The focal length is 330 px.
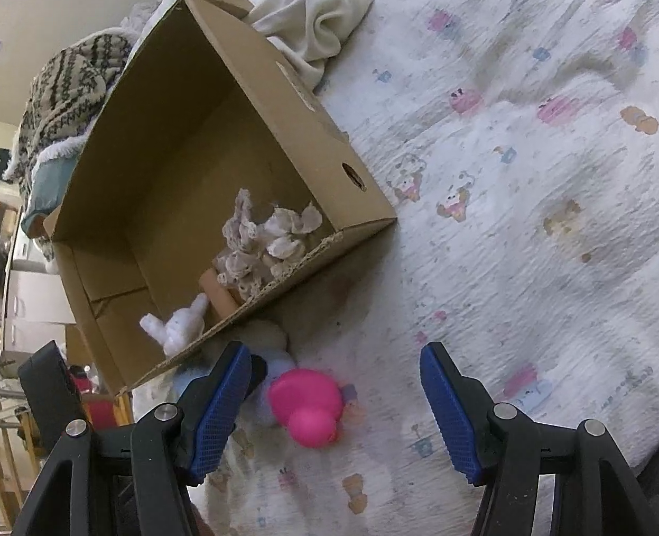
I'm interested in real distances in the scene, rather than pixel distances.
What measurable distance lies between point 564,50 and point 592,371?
185 millimetres

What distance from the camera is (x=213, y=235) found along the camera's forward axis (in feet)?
0.905

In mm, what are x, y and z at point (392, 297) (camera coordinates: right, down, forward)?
(35, 16, 179)

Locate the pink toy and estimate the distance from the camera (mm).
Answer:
[306,403], 179 mm

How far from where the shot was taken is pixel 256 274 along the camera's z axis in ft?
0.714

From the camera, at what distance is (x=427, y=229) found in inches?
6.83

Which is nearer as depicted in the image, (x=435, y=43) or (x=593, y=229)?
(x=593, y=229)

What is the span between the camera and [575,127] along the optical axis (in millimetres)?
123

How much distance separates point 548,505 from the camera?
0.332 feet

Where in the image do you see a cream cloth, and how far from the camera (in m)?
(318, 20), 0.203 m

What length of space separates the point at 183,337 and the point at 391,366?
174 mm

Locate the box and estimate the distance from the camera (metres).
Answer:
[246, 73], 0.131 metres

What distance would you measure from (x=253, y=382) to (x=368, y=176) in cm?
15.1

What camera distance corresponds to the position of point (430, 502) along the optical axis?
0.133 metres

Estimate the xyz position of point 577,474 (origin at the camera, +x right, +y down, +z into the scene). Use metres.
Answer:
(0.059, 0.050, 0.049)

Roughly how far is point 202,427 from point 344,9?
28.2 centimetres

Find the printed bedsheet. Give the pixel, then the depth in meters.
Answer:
(551,162), 0.130 meters

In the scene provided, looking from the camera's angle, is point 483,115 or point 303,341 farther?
point 303,341

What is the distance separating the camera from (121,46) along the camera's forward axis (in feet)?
2.262

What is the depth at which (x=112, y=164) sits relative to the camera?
23.4cm

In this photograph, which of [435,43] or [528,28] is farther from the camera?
[435,43]
